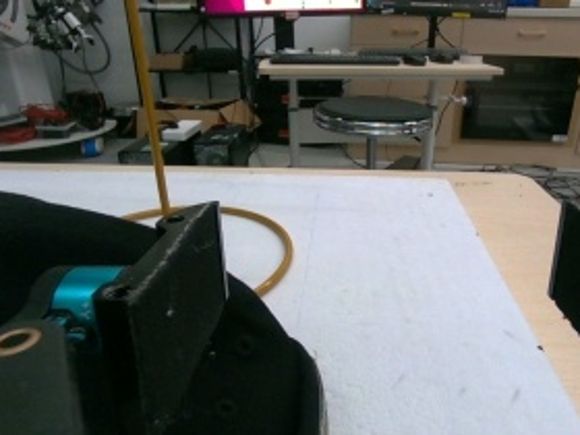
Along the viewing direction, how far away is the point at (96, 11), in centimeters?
316 centimeters
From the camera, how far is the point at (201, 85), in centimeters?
322 centimeters
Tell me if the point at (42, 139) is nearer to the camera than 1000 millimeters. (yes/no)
No
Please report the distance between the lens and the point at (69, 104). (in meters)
2.95 meters
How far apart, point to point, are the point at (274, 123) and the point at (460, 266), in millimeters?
2512 millimeters
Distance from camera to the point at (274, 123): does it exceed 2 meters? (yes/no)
Yes
